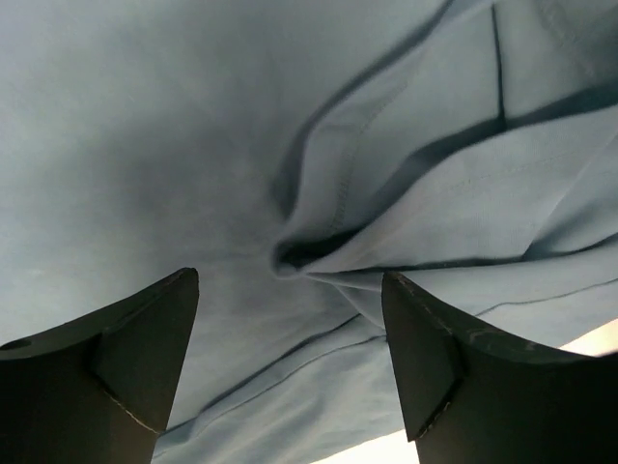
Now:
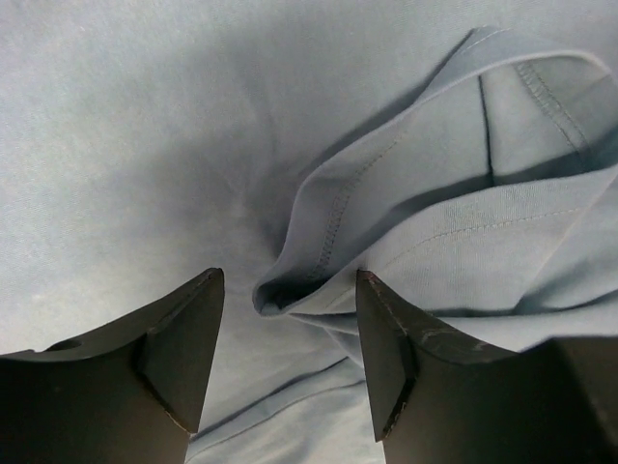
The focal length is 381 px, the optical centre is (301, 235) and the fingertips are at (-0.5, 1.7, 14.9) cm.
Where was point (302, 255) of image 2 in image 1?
[316, 211]
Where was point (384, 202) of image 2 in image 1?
[398, 151]
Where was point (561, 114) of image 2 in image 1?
[577, 45]
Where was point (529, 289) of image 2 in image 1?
[538, 235]
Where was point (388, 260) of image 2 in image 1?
[406, 215]
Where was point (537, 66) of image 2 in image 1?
out of view
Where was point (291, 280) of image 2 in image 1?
[305, 237]
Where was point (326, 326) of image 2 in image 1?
[340, 283]
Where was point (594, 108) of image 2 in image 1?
[612, 37]
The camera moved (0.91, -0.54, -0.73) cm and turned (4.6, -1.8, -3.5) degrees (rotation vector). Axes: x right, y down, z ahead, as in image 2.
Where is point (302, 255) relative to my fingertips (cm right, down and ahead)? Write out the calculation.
Same point in image 1: (316, 211)
Lens distortion: small
With the camera's turn undone = (316, 211) rotated by (-4.6, 1.8, 3.5) degrees = (328, 243)
Disparity in x = 328 - 302 = 26 px
Pixels from centre = 328 - 301 = 27 px
Depth = (focal length * move right - pixels from centre * move ahead) / disparity = (381 * 0.91 - 27 * (-0.73)) / 26 = (346.71 - (-19.71)) / 26 = 366.42 / 26 = 14.1 cm
Right of the camera = (x - centre x) * depth / focal length = (302 - 301) * 14.1 / 381 = 0.0 cm
Down from the camera = (y - centre y) * depth / focal length = (255 - 235) * 14.1 / 381 = 0.7 cm
From the fingertips = (right, down, depth) - fingertips = (0.0, 0.7, 14.1) - (-0.5, 1.7, 14.9) = (0.5, -1.0, -0.8) cm
Between the fingers? maybe
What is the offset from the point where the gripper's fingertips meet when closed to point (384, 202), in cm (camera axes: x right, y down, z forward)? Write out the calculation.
Same point in image 1: (398, 151)
Lens distortion: small
With the camera's turn undone = (398, 151) rotated by (-4.6, 1.8, 3.5) degrees = (413, 188)
Disparity in x = 413 - 384 = 29 px
Pixels from centre = 413 - 301 = 112 px
Depth = (focal length * move right - pixels from centre * move ahead) / disparity = (381 * 0.91 - 112 * (-0.73)) / 29 = (346.71 - (-81.76)) / 29 = 428.47 / 29 = 14.8 cm
Right of the camera = (x - centre x) * depth / focal length = (384 - 301) * 14.8 / 381 = 3.2 cm
Down from the camera = (y - centre y) * depth / focal length = (202 - 235) * 14.8 / 381 = -1.3 cm
From the fingertips = (right, down, depth) - fingertips = (3.2, -1.3, 14.8) - (-0.5, 1.7, 14.9) = (3.7, -3.0, -0.1) cm
Between the fingers? no
